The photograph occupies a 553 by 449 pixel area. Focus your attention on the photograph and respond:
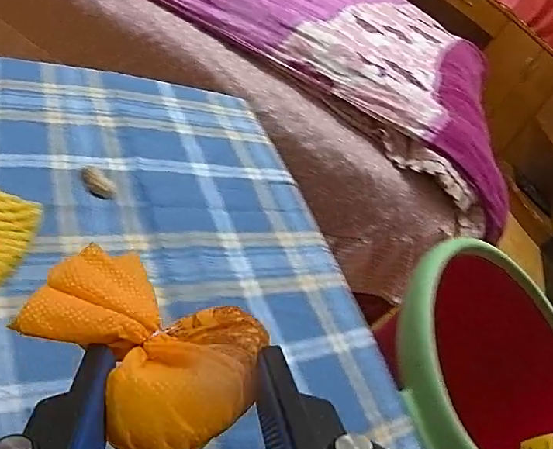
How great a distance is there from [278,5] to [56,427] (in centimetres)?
86.5

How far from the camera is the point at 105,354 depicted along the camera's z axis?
0.11 m

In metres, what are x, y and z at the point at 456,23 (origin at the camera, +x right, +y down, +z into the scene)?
(1.170, -1.236, 2.659)

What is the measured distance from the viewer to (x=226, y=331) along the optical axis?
5.02 inches

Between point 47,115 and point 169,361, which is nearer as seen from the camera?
point 169,361

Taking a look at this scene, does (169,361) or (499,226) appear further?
(499,226)

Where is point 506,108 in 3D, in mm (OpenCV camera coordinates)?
(1405, -687, 2580)

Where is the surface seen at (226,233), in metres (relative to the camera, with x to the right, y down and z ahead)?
(-0.033, 0.006, 0.315)

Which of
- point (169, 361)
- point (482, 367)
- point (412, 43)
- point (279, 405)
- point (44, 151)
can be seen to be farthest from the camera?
point (412, 43)

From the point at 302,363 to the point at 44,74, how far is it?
11.35 inches

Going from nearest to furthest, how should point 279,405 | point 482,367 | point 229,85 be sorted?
point 279,405 < point 482,367 < point 229,85

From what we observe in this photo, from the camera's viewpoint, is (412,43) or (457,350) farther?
(412,43)

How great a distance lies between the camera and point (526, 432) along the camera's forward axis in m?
0.41

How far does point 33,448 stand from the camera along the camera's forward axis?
0.214ft

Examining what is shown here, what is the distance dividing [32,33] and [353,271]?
76.1cm

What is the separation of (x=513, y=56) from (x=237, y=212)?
110.92 inches

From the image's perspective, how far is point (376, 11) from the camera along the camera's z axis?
137.7 centimetres

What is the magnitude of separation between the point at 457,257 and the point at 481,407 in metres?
0.20

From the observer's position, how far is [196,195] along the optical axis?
1.063 feet

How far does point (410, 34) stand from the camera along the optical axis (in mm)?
1338

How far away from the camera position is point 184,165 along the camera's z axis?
0.34 metres

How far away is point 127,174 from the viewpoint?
30.4cm

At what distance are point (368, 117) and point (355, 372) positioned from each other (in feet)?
1.79
